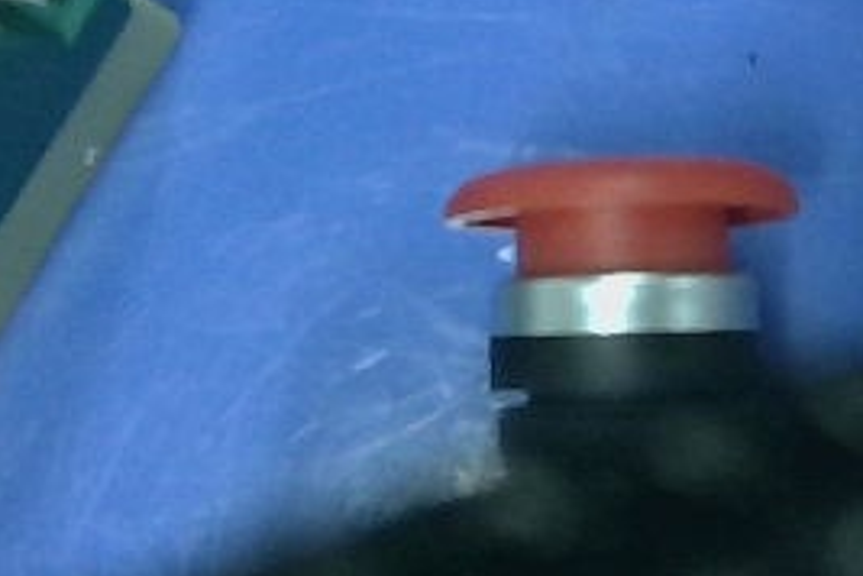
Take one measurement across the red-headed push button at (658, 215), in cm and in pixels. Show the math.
Physical size ~ 3.7 cm
Endpoints: (450, 220), (793, 212)
Size in the image = sqrt((793 - 450)**2 + (220 - 212)**2) = 343 px
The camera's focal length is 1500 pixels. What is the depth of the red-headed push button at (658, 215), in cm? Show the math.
Distance from the camera = focal length * physical size / size in the image = 1500 * 3.7 / 343 = 16.2 cm
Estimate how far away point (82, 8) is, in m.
0.167
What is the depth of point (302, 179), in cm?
18.6
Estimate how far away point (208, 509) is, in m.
0.182
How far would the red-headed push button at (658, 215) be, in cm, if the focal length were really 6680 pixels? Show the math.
Distance from the camera = focal length * physical size / size in the image = 6680 * 3.7 / 343 = 72.1 cm
